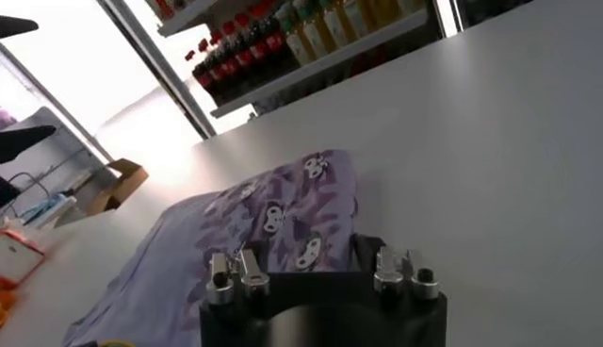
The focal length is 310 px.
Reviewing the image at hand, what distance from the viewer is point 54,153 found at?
2.665 m

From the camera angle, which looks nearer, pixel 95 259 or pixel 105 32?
pixel 95 259

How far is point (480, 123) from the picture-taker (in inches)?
11.07

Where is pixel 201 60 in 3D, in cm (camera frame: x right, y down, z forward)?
(-40.5, -45.5, 121.7)

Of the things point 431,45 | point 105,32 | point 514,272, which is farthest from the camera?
point 105,32

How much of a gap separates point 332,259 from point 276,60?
3.373ft

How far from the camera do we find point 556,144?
22.4cm

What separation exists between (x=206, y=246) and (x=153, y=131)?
239.1 centimetres

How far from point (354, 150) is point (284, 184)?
9.9cm

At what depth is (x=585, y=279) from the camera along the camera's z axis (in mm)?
157

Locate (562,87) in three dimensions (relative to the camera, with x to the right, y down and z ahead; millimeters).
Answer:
(219, -76, 262)

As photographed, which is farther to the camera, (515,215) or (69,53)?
(69,53)

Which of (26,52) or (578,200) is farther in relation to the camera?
(26,52)

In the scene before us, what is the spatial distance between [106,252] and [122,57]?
77.39 inches

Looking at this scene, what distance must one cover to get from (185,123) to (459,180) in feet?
7.445

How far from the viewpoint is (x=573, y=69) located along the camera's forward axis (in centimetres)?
27.2

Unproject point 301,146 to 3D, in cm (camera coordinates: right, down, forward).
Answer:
(-0.5, -4.3, 43.6)

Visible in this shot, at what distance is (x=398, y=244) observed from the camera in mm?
231

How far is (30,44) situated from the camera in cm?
219.0

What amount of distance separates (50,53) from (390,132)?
2.766 meters

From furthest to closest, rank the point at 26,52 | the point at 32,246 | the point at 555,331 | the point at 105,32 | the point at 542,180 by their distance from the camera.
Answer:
the point at 26,52 → the point at 105,32 → the point at 32,246 → the point at 542,180 → the point at 555,331

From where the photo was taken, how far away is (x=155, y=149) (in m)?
2.520

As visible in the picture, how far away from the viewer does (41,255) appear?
66.1 centimetres
